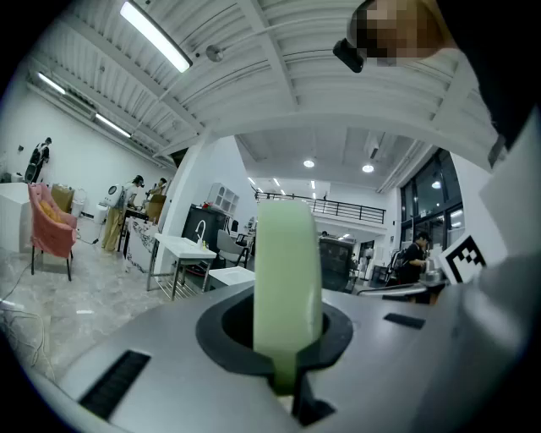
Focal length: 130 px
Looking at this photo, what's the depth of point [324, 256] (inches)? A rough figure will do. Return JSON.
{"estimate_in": 53}

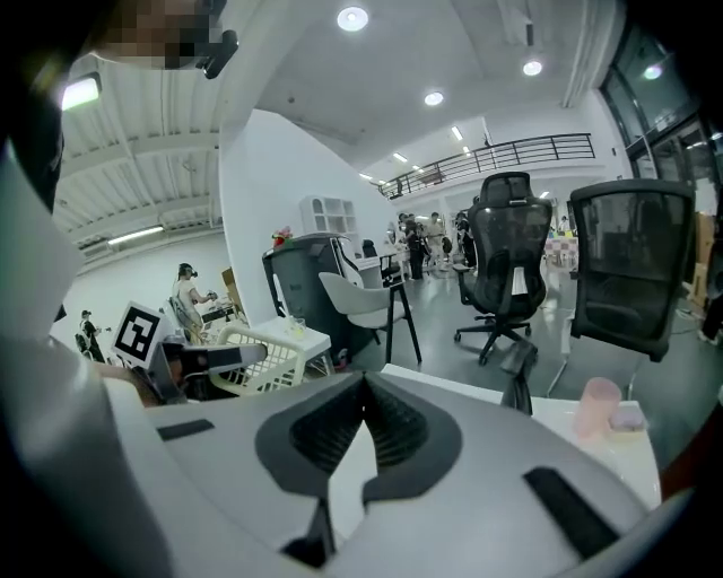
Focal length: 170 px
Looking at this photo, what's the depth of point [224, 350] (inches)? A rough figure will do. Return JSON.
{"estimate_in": 6}

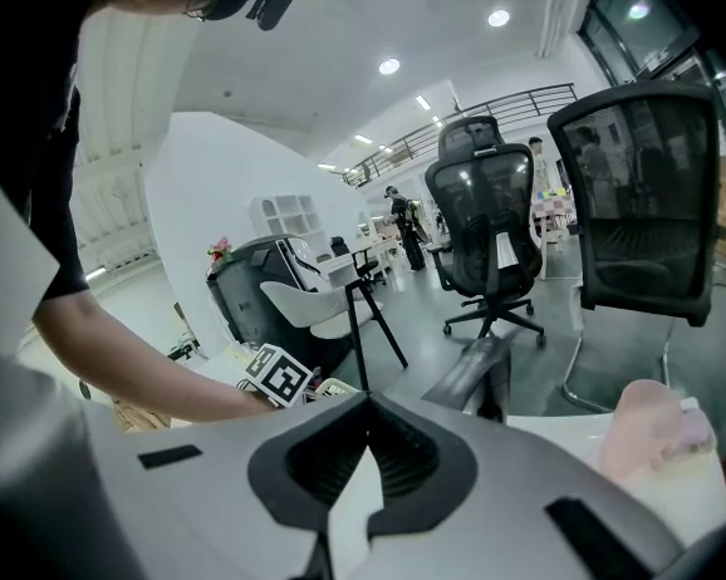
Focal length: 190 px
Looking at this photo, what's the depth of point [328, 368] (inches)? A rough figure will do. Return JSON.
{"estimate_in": 51}

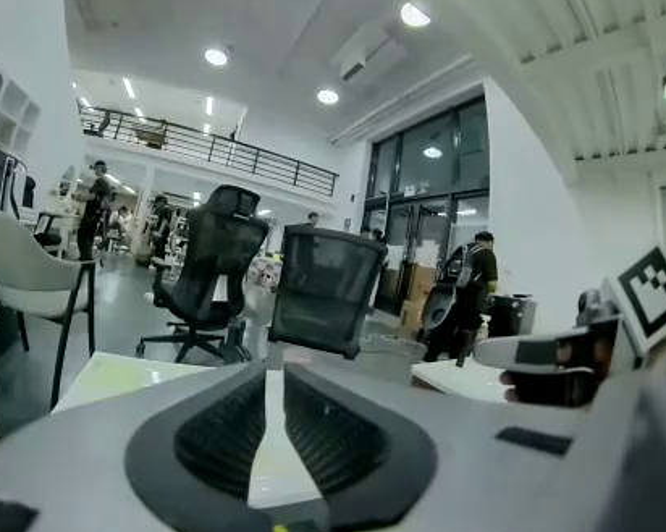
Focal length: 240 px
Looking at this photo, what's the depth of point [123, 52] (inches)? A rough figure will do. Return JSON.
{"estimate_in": 123}

